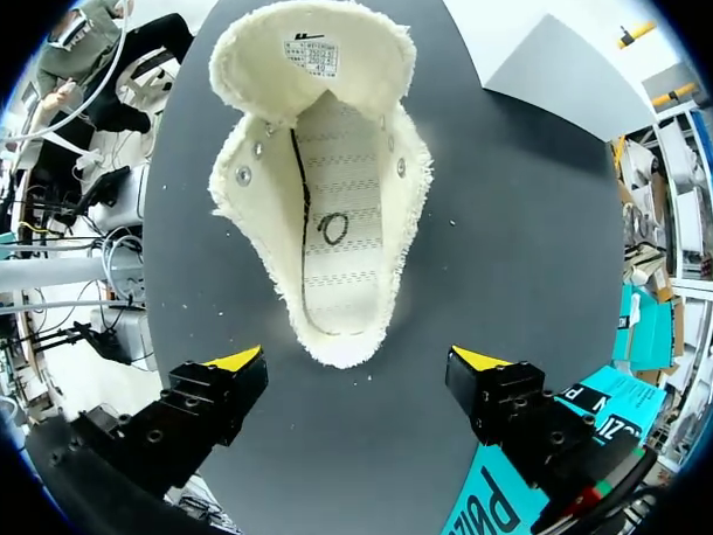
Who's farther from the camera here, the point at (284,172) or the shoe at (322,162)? the shoe at (322,162)
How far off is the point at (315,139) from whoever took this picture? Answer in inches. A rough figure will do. around 7 inches
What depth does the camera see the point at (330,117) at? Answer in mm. around 183 millimetres
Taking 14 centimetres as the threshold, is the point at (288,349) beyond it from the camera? yes
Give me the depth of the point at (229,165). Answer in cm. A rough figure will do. around 10 centimetres
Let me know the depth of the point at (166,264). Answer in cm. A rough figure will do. around 19 centimetres
